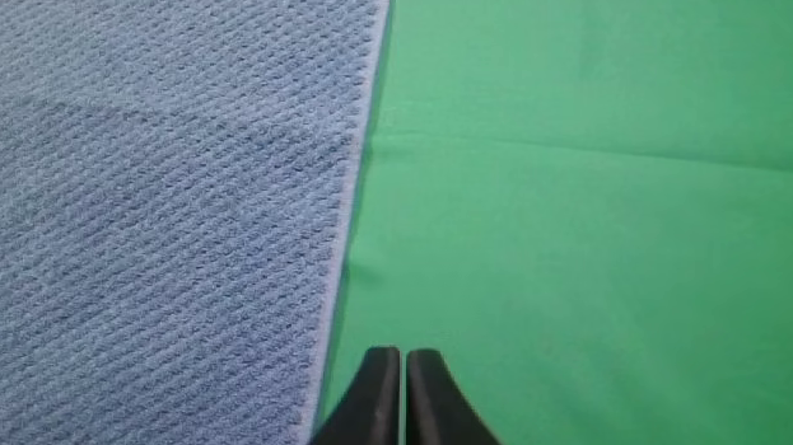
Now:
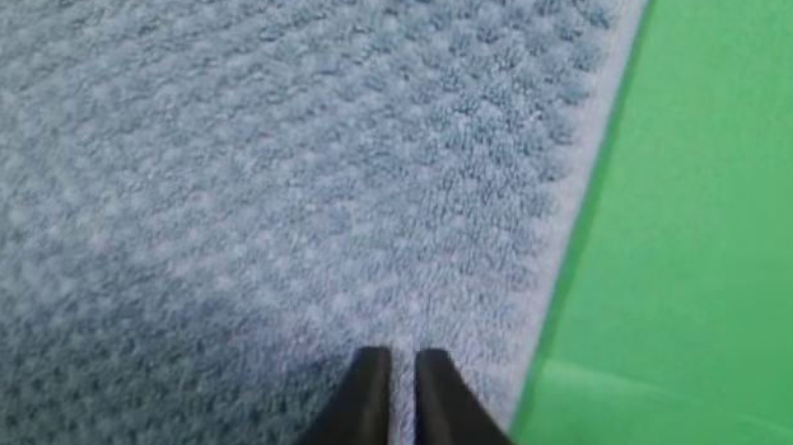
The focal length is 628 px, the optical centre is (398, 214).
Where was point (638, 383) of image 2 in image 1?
[421, 139]
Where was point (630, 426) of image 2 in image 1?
[421, 159]
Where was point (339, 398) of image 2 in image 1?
on the gripper
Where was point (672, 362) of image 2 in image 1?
[435, 127]
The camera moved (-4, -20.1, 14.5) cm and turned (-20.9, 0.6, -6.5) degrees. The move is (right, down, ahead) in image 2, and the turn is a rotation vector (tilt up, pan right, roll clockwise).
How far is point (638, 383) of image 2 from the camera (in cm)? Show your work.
Same point in image 1: (421, 139)
Lens distortion: small
With the camera's turn undone = (421, 139) rotated by (20.9, -0.6, 6.5) degrees = (440, -112)
Parallax in y = -112 - 383 = -495 px
Pixels from centre = -112 - 214 = -326 px
Depth = (focal length * move down - pixels from centre * move ahead) / parallax = (628 * (-20.1) - (-326) * 14.5) / (-495) = (-12622.8 - (-4727)) / (-495) = -7895.8 / (-495) = 16.0 cm
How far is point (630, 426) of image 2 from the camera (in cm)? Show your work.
Same point in image 1: (421, 159)
Lens distortion: small
With the camera's turn undone = (421, 159) rotated by (20.9, -0.6, 6.5) degrees = (437, -87)
Parallax in y = -87 - 426 = -513 px
Pixels from centre = -87 - 214 = -301 px
Depth = (focal length * move down - pixels from centre * move ahead) / parallax = (628 * (-20.1) - (-301) * 14.5) / (-513) = (-12622.8 - (-4364.5)) / (-513) = -8258.3 / (-513) = 16.1 cm
